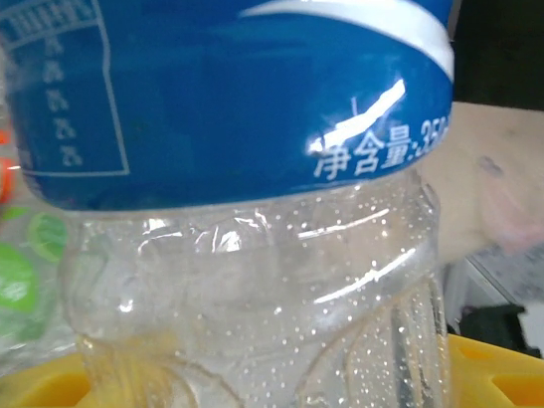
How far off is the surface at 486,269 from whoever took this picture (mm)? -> roughly 714mm
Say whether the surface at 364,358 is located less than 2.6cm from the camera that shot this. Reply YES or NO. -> NO
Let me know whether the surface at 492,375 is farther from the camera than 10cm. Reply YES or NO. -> NO
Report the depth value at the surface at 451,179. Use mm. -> roughly 373mm
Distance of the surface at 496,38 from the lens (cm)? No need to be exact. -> roughly 13cm
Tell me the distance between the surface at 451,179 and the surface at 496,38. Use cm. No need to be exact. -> roughly 26cm
